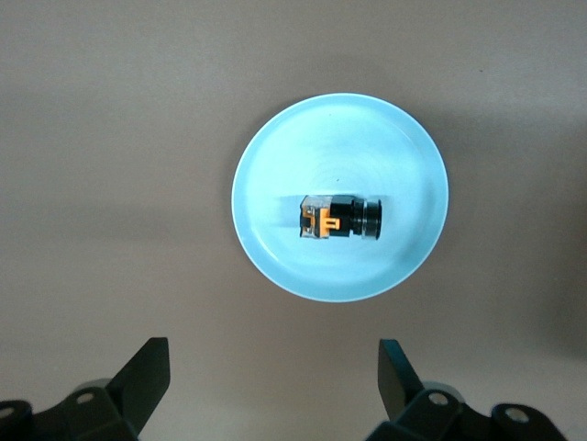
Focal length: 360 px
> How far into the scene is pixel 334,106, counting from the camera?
29.1 centimeters
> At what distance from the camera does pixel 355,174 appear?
31.4 centimeters
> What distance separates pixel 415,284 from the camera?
35.3 centimeters
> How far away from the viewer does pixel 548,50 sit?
28.1 centimeters
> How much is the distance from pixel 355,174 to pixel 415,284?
12.9 centimeters
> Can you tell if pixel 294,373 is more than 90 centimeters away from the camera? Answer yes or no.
No
